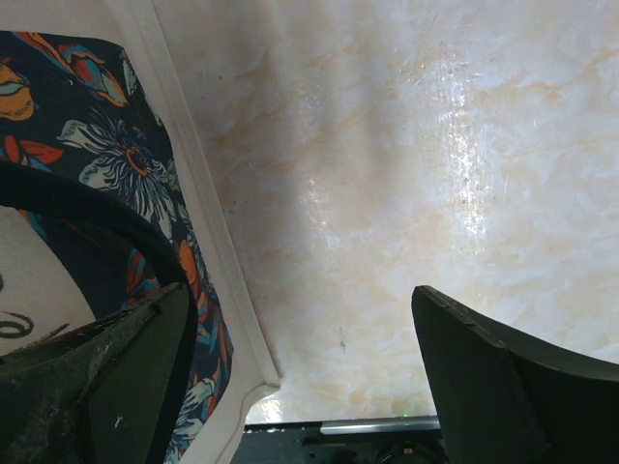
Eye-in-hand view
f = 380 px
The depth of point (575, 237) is 0.248 meters.
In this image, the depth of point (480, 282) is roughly 0.272 meters.
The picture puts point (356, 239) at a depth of 0.275 meters.
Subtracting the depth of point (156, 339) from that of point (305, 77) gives 0.119 meters.
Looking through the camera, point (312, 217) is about 0.273 meters away.
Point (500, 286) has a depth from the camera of 0.271 meters.
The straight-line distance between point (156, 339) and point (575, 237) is 0.261 meters.
